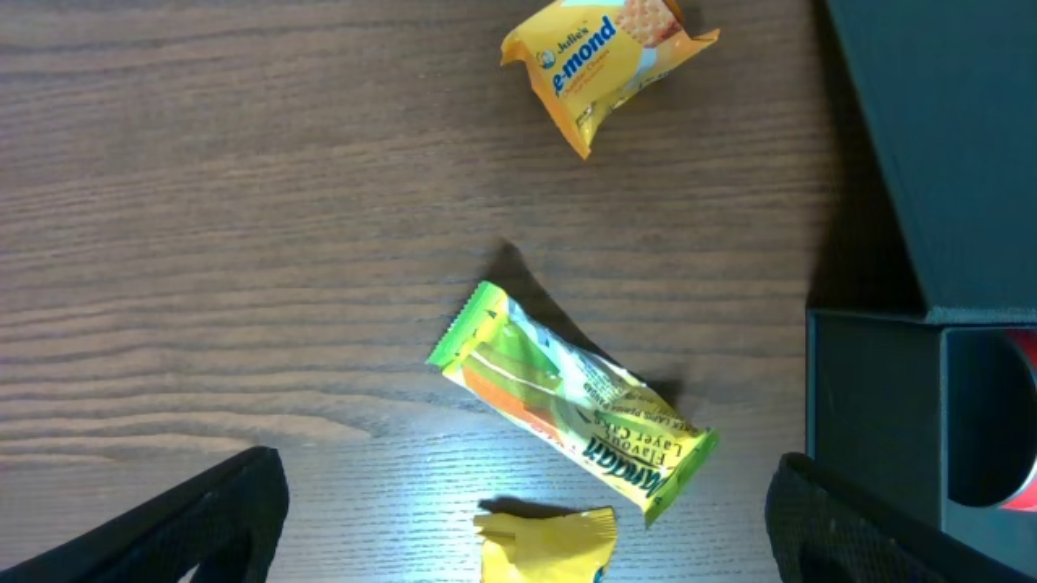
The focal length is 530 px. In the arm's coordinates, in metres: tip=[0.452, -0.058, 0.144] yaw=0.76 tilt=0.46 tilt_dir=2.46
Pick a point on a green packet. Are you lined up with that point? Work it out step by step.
Green packet: pixel (567, 395)
Spot straight below the gripper: (539, 372)
Offset right in the picture ≈ 0.012 m
Offset up in the picture ≈ -0.010 m
Picture right, in the arm's axes = (cos(yaw), sin(yaw)) = (cos(0.76), sin(0.76)) = (0.725, 0.689)
Picture up, in the arm's axes = (-sin(yaw), cos(yaw)) = (-0.689, 0.725)
Move = offset right * picture right + offset up * picture up = 0.012 * (0.725, 0.689) + (-0.010) * (-0.689, 0.725) = (0.016, 0.001) m
Goal = tip + move = (0.452, -0.058) + (0.016, 0.001) = (0.468, -0.057) m
Distance to move = sqrt(0.016^2 + 0.001^2) = 0.016 m
Lined up (within 0.02 m)? 0.016 < 0.02, so yes
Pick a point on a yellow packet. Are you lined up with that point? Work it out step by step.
Yellow packet: pixel (538, 549)
Spot straight below the gripper: (539, 372)
Offset right in the picture ≈ 0.001 m
Offset up in the picture ≈ -0.078 m
Picture right, in the arm's axes = (cos(yaw), sin(yaw)) = (cos(0.76), sin(0.76)) = (0.725, 0.689)
Picture up, in the arm's axes = (-sin(yaw), cos(yaw)) = (-0.689, 0.725)
Move = offset right * picture right + offset up * picture up = 0.001 * (0.725, 0.689) + (-0.078) * (-0.689, 0.725) = (0.054, -0.056) m
Goal = tip + move = (0.452, -0.058) + (0.054, -0.056) = (0.506, -0.114) m
Distance to move = sqrt(0.054^2 + (-0.056)^2) = 0.078 m
Lined up (within 0.02 m)? 0.078 >= 0.02, so no
